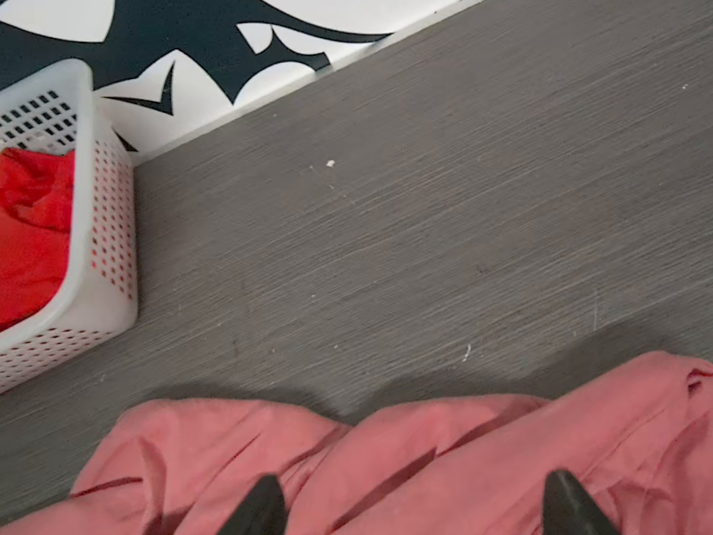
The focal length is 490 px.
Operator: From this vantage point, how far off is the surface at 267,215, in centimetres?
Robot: Approximately 46.6 centimetres.
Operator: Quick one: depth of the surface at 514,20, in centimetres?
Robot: Approximately 44.3 centimetres.
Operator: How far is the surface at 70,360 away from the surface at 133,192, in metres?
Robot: Approximately 0.163 metres.
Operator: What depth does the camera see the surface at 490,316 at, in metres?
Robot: Approximately 0.350 metres.
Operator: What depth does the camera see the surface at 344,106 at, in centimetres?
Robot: Approximately 48.2 centimetres.
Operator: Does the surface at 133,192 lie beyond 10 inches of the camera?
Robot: Yes.
